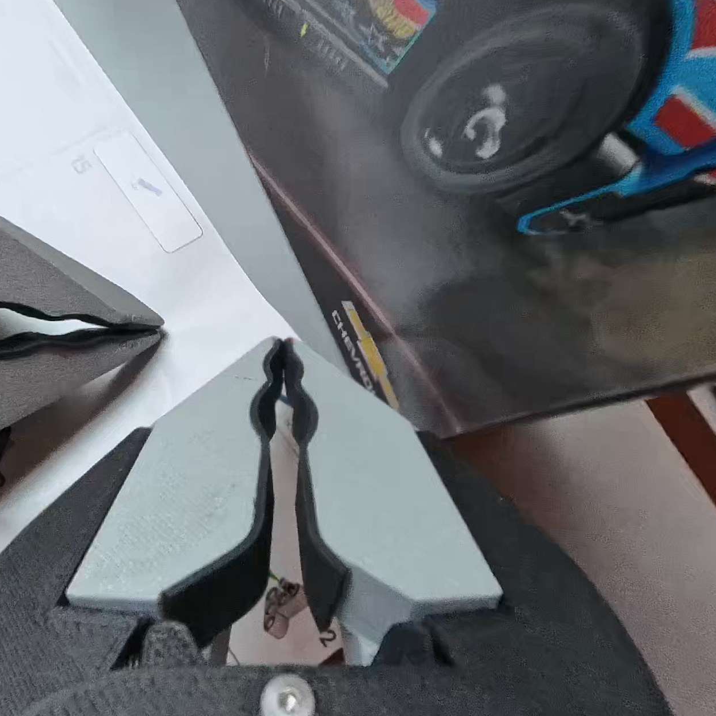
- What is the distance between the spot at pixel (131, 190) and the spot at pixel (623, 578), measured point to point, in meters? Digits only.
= 0.234
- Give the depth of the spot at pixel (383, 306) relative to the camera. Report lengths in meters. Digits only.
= 0.137
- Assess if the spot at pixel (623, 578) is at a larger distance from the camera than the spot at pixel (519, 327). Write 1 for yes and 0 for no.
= 1
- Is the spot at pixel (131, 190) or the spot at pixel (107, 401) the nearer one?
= spot at pixel (107, 401)
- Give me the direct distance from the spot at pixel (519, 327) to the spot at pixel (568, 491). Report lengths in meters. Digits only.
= 0.123
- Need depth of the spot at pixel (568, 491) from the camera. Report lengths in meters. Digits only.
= 0.189
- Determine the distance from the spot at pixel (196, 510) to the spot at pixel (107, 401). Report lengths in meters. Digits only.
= 0.091
